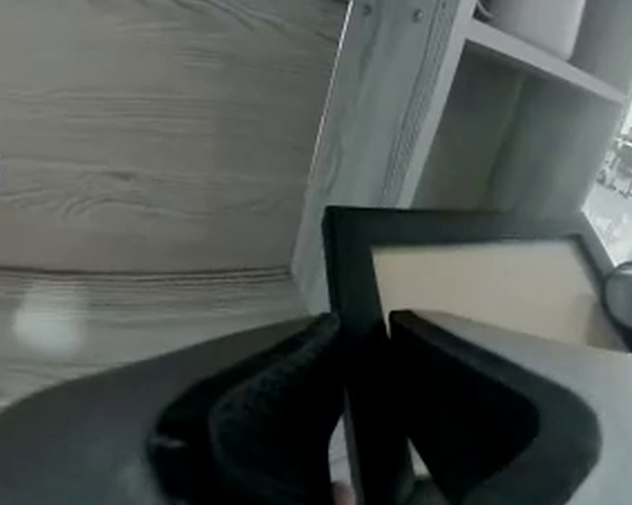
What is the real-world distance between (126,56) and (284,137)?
5.71 inches

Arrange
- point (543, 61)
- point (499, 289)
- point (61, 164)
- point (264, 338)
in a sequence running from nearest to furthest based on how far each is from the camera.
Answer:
point (264, 338) → point (499, 289) → point (543, 61) → point (61, 164)

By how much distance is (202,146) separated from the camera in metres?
0.269

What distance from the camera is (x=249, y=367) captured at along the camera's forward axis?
8.0 centimetres

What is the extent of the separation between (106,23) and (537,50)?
0.977 feet

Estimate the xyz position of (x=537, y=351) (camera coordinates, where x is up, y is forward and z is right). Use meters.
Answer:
(-0.026, 0.073, 0.051)

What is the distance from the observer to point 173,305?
31.0 centimetres

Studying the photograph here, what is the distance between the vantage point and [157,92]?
9.01 inches

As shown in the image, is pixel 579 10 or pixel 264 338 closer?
pixel 264 338

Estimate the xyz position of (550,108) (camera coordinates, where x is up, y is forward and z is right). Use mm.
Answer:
(152, 307, 271)

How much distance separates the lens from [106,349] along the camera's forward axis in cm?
25.8

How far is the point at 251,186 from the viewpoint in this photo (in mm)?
308

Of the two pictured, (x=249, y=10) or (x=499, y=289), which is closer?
(x=499, y=289)

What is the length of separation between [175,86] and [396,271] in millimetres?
218

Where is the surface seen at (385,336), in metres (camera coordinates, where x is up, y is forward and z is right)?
(-0.030, 0.119, 0.023)

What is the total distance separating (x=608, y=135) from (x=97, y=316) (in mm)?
508

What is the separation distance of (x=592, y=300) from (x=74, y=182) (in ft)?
1.183

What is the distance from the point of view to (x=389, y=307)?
0.405 feet

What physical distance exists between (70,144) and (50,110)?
0.031 metres

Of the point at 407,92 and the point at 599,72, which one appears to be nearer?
the point at 407,92

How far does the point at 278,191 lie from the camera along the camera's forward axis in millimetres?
320

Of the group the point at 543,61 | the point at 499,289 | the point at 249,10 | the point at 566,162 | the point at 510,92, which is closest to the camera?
the point at 499,289

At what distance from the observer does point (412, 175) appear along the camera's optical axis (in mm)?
185
